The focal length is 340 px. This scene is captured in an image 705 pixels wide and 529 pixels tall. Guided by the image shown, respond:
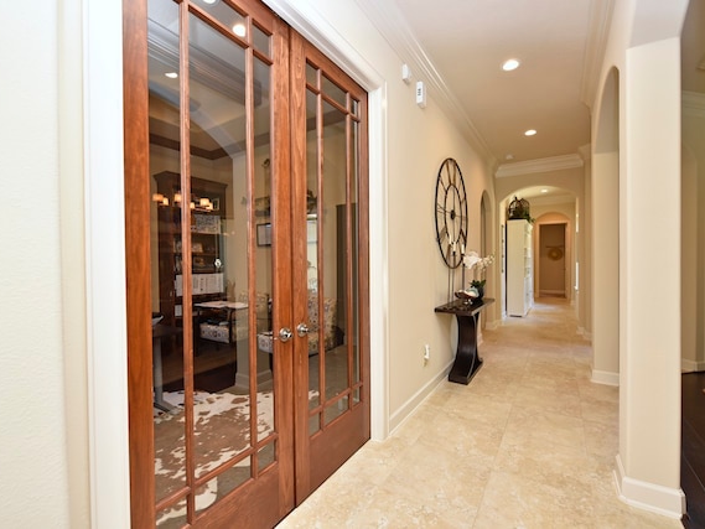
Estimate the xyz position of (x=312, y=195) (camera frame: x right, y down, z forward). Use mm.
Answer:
(-214, -378, 1854)

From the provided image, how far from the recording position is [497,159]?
5742 mm

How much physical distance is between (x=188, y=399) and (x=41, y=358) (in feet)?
1.78

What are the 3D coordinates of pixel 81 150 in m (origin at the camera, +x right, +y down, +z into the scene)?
(-0.71, -0.30, 0.91)

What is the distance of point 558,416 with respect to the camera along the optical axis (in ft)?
8.53

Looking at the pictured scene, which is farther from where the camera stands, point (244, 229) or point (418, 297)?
point (418, 297)

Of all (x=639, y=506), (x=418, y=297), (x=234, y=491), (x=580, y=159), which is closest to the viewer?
(x=234, y=491)

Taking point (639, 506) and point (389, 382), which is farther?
point (389, 382)

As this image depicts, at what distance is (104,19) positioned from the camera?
0.94m

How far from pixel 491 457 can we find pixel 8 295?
7.79ft

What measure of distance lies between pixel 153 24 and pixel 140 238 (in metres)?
0.73

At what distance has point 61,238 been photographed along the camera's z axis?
0.86 meters

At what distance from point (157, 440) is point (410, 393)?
76.2 inches

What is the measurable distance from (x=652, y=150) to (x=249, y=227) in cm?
194

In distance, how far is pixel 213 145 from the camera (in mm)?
1362

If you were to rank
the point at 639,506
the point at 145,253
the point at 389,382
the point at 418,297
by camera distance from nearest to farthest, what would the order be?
1. the point at 145,253
2. the point at 639,506
3. the point at 389,382
4. the point at 418,297

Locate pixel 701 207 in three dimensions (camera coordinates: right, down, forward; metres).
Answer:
(3.70, -0.60, 3.52)

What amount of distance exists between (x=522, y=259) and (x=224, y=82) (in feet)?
23.7

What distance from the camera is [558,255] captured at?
11.5 meters

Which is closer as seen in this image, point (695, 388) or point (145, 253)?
point (145, 253)

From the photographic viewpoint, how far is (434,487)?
181 centimetres

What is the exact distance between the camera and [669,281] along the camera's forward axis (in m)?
1.58

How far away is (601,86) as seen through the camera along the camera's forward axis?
2.65 m
